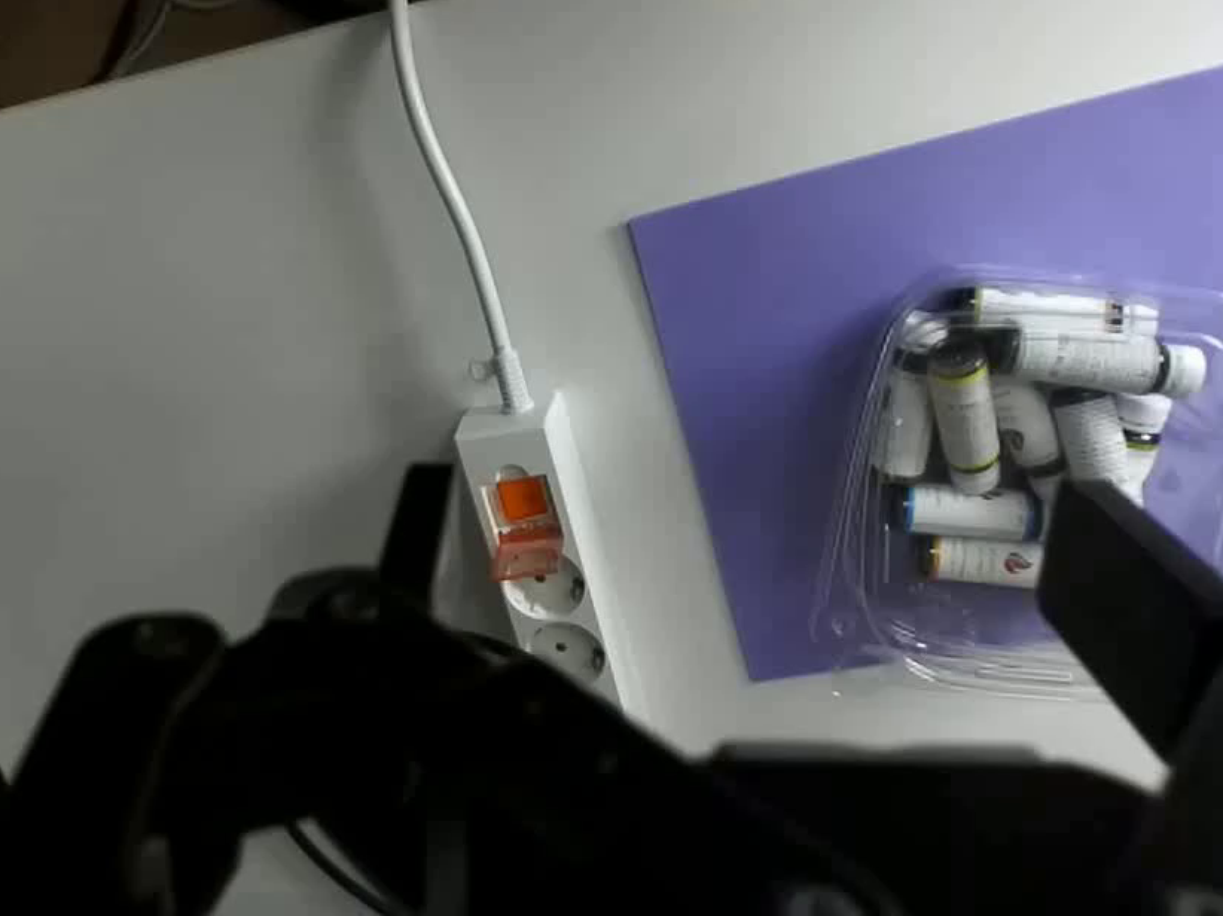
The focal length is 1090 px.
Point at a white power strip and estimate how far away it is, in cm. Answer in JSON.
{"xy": [522, 467], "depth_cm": 51.2}
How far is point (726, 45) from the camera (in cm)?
46.8
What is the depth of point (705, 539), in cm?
55.7
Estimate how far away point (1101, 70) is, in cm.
44.8
